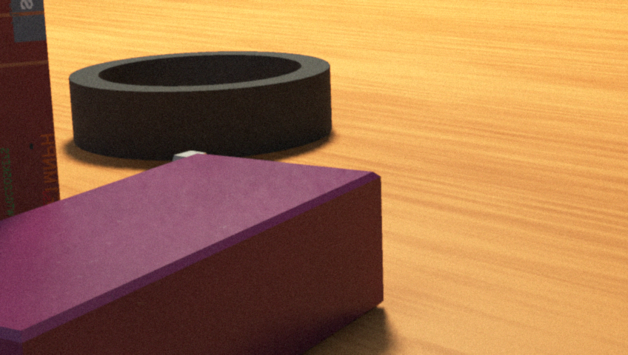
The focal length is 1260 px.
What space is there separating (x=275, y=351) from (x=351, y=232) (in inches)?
1.35

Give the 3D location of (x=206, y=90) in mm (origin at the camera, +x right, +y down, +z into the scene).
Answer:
(-36, -29, 424)

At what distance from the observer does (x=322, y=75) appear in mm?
454

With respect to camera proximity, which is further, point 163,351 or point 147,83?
point 147,83

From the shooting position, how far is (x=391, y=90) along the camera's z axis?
552 millimetres

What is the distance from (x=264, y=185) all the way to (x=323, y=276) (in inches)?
0.93

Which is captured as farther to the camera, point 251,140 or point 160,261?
point 251,140

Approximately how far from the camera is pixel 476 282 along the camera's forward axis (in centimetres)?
29.3

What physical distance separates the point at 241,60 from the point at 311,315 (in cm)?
26.6

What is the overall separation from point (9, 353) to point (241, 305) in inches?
2.20

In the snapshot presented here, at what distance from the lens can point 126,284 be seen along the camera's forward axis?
0.202 m

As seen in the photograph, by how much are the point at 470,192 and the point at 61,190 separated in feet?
0.418

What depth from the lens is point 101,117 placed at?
0.437 m

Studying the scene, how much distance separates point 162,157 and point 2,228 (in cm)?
19.4

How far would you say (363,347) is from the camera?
0.838ft

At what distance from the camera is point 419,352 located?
0.252 m

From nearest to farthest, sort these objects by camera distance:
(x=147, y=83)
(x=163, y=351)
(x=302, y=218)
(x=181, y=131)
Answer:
(x=163, y=351) → (x=302, y=218) → (x=181, y=131) → (x=147, y=83)

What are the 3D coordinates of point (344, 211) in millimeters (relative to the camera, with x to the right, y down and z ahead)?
(6, 7, 260)

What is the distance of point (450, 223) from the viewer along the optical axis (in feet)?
1.122

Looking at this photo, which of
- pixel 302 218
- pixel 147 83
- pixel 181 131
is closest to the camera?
pixel 302 218

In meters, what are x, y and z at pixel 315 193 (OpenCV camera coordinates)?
(0.000, 0.003, 0.255)

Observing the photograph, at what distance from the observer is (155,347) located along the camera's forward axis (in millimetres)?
208
